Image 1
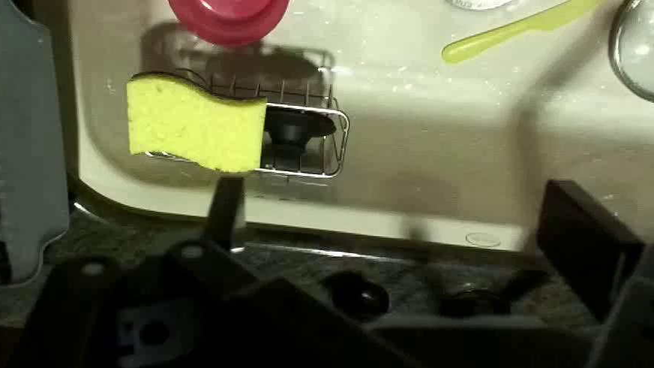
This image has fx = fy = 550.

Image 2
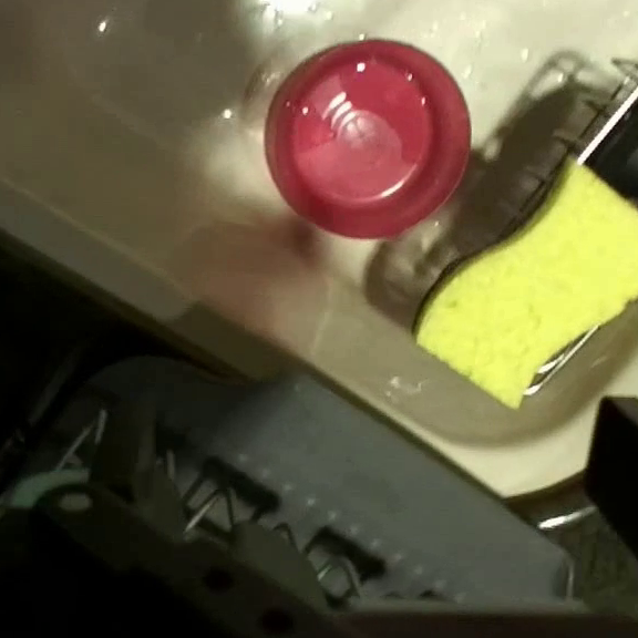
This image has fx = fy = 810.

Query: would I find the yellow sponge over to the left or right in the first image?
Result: left
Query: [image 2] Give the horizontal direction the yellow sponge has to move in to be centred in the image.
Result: left
